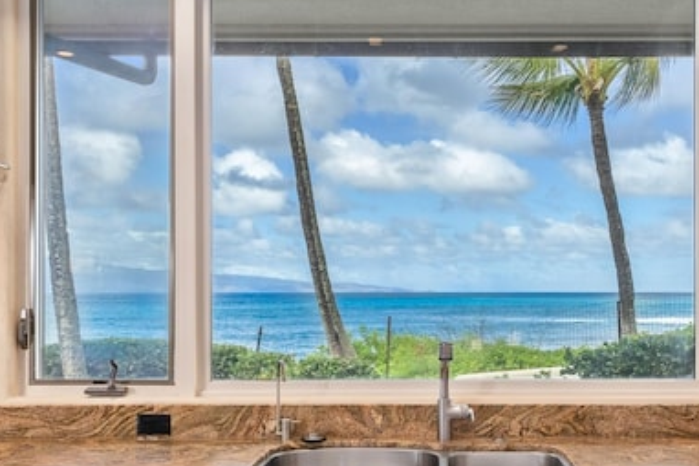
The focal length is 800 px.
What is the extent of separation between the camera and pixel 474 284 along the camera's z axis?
273cm

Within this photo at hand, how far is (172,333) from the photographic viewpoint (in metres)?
2.76

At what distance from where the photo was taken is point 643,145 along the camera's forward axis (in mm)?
2668

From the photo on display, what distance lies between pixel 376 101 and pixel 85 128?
1.00m

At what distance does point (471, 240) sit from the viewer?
2.73m

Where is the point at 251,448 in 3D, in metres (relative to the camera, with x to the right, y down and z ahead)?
(-0.30, 0.67, 2.50)

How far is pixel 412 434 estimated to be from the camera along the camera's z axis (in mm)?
2586

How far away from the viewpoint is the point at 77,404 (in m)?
2.70

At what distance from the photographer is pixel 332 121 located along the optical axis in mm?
2799

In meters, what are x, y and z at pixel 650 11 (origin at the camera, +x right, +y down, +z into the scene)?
(1.03, -0.76, 2.69)

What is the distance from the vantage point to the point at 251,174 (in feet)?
9.23

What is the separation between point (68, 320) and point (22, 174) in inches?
20.2

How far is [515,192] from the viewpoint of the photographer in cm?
272

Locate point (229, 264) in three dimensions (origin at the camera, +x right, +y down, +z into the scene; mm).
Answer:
(-407, 109, 2800)

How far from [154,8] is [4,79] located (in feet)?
1.78

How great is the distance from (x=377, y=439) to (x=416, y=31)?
139 centimetres

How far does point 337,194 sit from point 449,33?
0.67m

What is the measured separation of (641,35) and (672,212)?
0.62 meters
